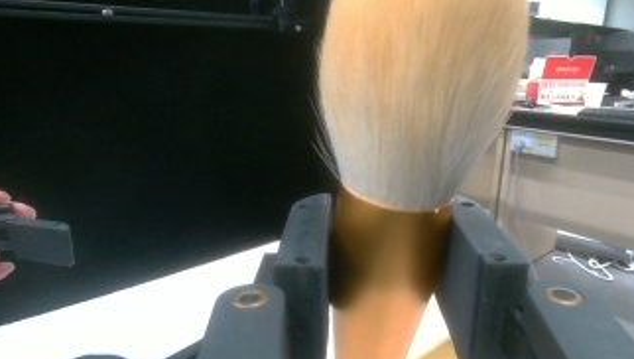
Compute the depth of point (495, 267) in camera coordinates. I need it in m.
approximately 0.071 m
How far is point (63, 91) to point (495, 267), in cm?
approximately 126.8 cm
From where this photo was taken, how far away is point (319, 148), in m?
approximately 1.644 m
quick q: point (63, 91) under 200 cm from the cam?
yep
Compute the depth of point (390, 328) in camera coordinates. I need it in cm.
approximately 9.8 cm
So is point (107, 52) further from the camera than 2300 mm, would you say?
nope
